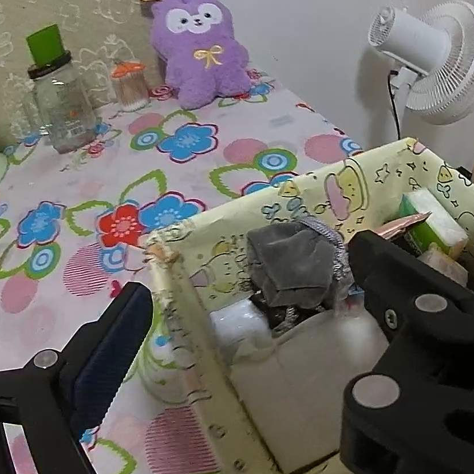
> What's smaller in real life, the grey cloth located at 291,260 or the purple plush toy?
grey cloth
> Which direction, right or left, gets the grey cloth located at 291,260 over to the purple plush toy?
left
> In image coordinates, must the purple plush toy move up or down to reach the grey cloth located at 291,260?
down
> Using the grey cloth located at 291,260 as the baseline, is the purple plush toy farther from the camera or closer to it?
farther
